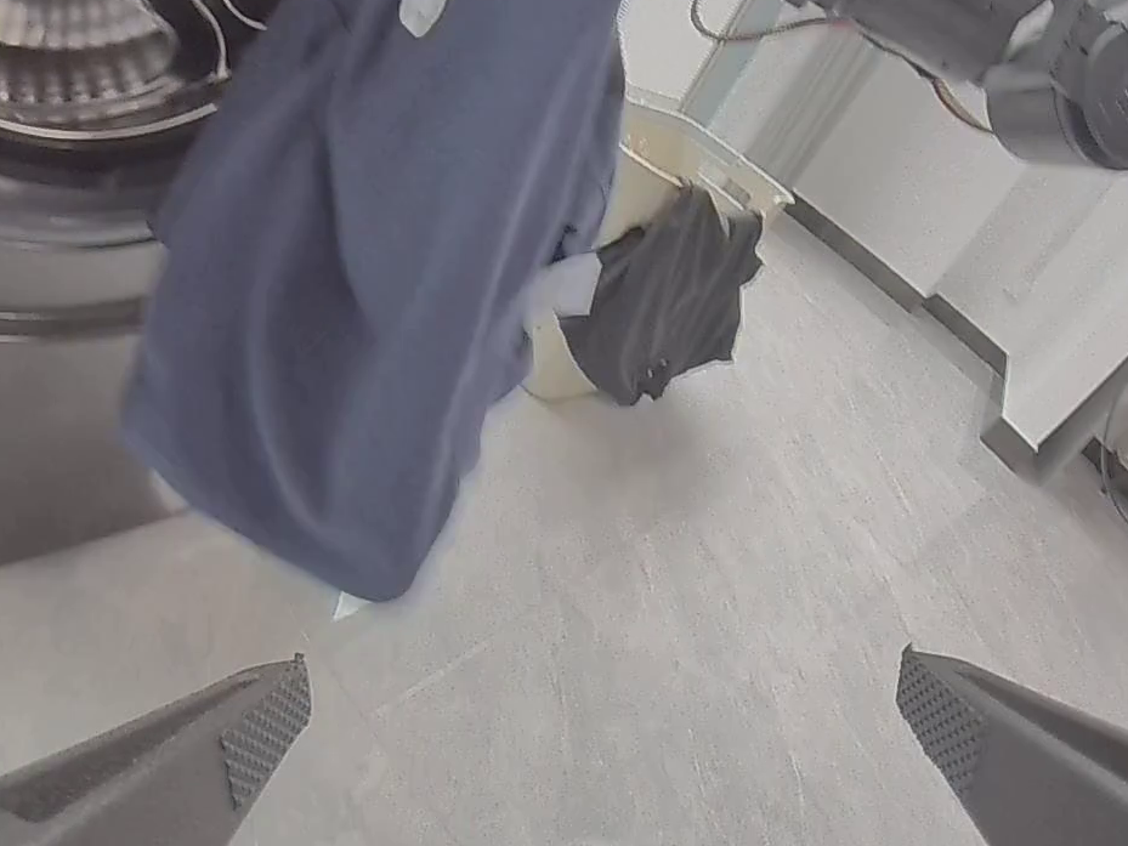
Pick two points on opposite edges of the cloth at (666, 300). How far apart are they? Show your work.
Real size: about 25.1 cm
Edges: (612, 400), (717, 208)
Size in pixels = sqrt((717 - 612)^2 + (400 - 208)^2) = 219 px
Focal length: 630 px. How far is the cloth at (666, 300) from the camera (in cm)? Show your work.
Distance from the camera = focal length * real size / size in pixels = 630 * 25.1 / 219 = 72.2 cm
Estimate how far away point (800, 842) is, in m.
0.49
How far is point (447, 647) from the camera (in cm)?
51.4
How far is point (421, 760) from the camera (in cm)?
42.6
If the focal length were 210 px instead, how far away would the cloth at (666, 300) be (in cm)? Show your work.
Distance from the camera = focal length * real size / size in pixels = 210 * 25.1 / 219 = 24.1 cm
